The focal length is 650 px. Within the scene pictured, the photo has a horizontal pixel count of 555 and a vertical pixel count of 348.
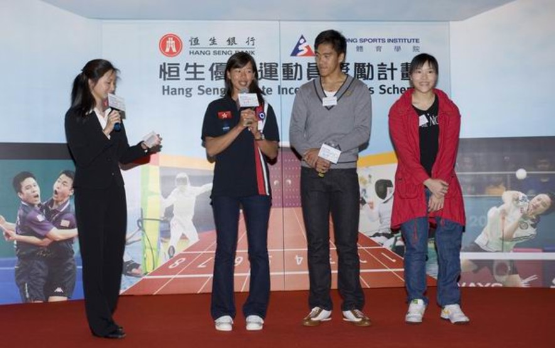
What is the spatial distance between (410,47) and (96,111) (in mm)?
2920

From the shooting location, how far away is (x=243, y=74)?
3.81 m

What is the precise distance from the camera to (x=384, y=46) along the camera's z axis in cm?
545

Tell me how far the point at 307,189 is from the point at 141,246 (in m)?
1.93

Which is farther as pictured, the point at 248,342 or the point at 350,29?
the point at 350,29

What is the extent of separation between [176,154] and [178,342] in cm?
217

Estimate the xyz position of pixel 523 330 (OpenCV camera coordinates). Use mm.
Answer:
(1355, 861, 3562)

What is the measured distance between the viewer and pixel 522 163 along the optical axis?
5.38 metres

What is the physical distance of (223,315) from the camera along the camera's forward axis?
3.74m

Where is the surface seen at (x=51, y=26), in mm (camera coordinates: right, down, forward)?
(-1740, -1140, 4996)

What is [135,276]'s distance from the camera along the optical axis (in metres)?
5.25

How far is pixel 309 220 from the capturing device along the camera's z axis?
388 cm

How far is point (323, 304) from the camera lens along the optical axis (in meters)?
3.86

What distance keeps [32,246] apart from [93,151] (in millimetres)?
1752

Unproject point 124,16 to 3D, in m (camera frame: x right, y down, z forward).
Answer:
(-1.23, -1.26, 5.21)

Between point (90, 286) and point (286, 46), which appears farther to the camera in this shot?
point (286, 46)

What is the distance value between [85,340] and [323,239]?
145 centimetres

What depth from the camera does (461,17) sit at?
17.7 feet

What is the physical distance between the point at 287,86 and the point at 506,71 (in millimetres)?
1835

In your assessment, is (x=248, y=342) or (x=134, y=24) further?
(x=134, y=24)

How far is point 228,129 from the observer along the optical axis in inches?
151
